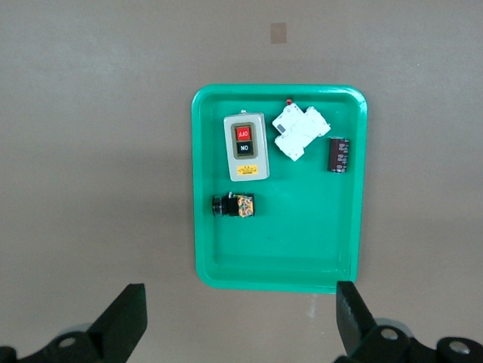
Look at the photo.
What forward distance along the gripper's pointing direction separates the fingertips from the green tray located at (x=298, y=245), in inches? Use a full sentence.
Moving straight along its axis, the tool tip reaches the level of the green tray after 14.7 inches.
My fingers vs the green tray: how far apart, left to right, in inches? Use a full sentence.
The lateral shift required before the jaws line up with the green tray is 2.7 inches to the right.
